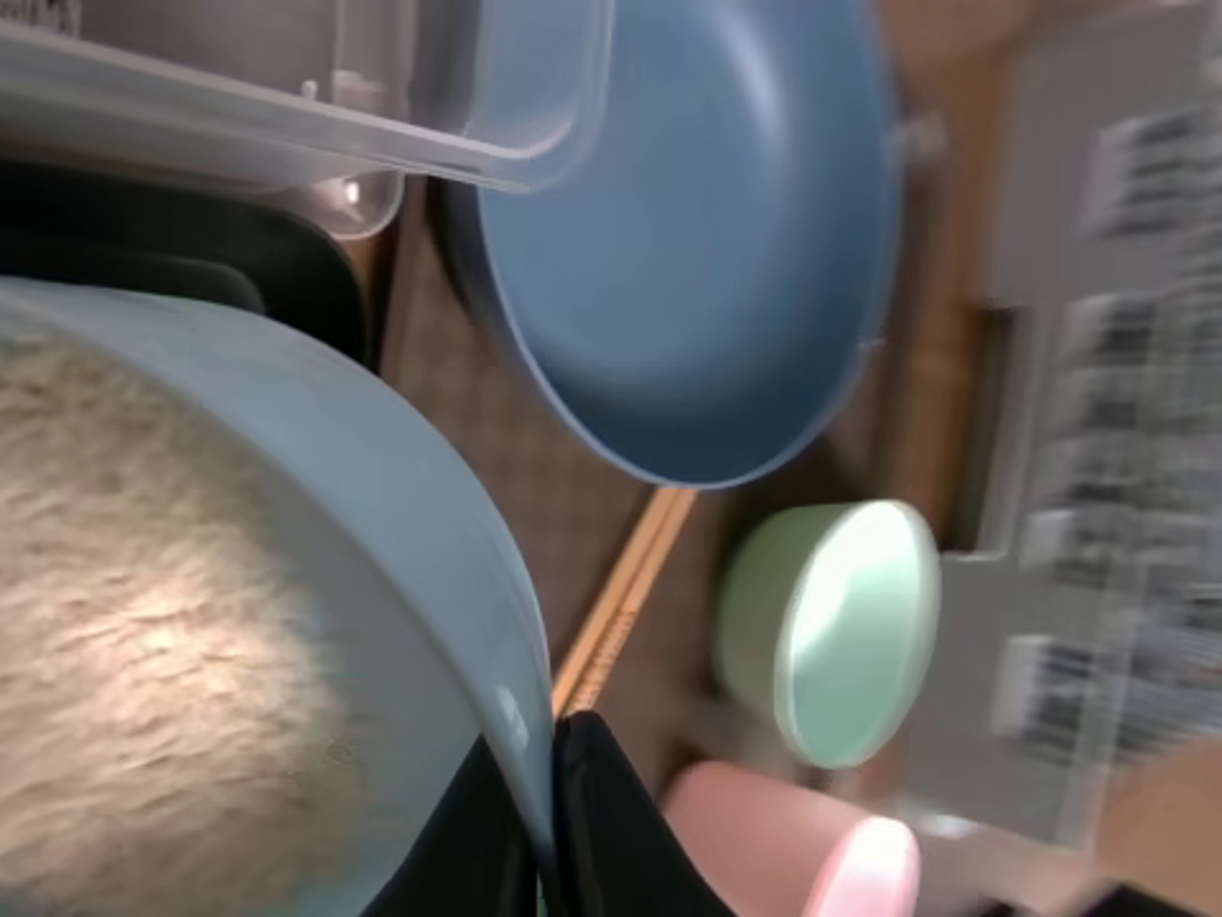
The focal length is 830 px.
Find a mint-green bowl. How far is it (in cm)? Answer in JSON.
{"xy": [826, 615], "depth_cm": 41.8}
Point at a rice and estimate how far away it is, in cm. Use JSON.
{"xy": [62, 671], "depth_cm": 11.4}
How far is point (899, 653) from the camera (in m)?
0.404
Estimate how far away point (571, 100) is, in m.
0.158
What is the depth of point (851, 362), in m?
0.325
